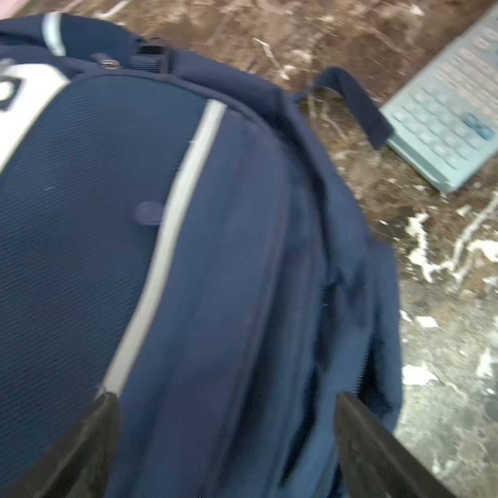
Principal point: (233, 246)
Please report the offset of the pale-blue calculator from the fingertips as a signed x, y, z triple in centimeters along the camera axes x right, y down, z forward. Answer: [20.0, -16.5, 12.2]
